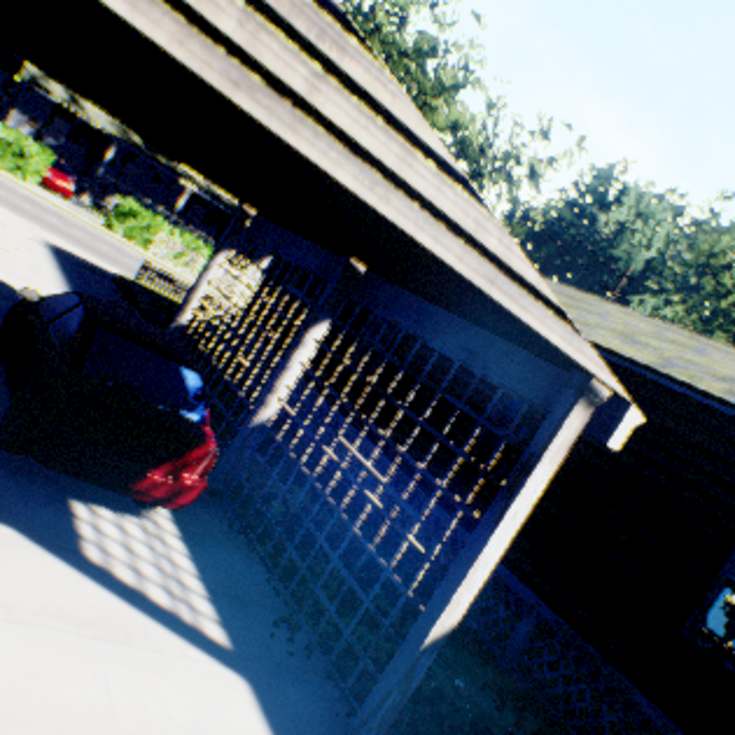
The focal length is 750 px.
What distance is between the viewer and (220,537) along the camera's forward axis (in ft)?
29.5

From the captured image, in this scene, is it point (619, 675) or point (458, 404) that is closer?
point (458, 404)

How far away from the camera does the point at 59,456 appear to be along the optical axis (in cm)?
746

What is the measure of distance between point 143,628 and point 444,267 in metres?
3.88

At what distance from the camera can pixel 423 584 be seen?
464 inches

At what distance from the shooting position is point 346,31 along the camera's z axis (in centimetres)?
413

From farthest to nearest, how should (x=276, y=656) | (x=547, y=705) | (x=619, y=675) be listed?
(x=547, y=705), (x=619, y=675), (x=276, y=656)

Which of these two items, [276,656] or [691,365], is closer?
[276,656]

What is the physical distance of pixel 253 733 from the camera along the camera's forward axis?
5613mm

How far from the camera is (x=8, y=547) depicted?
20.8 feet

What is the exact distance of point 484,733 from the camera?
7.70 m

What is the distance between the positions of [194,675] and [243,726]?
607mm

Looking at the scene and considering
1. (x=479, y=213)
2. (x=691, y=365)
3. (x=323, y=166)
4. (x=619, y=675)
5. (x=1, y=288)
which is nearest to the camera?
(x=323, y=166)

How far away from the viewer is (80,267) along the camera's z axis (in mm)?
22799

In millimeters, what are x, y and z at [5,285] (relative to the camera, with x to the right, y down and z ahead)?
(-6803, -1475, 15228)

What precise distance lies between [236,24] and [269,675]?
5.16 meters

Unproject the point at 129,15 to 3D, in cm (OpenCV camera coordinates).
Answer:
(-107, -160, 370)

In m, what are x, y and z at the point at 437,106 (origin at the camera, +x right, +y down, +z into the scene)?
(4.37, -15.09, 44.77)

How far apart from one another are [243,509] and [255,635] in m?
3.42

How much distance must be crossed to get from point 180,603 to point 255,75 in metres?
4.85

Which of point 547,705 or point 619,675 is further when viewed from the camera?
point 547,705

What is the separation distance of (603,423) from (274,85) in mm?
3767

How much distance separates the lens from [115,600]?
641 cm
